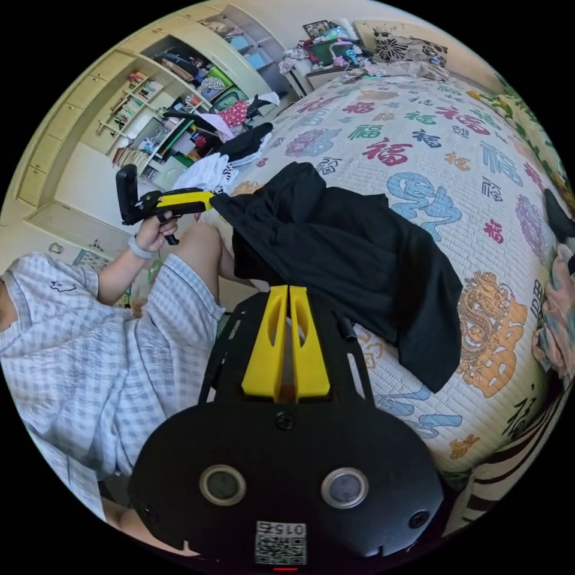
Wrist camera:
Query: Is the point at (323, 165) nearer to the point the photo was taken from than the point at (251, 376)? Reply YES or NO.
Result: NO.
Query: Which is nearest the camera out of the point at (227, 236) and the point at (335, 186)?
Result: The point at (335, 186).
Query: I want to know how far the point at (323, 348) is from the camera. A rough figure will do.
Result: ~7 centimeters.
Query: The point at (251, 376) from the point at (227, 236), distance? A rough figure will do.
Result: ~50 centimeters.
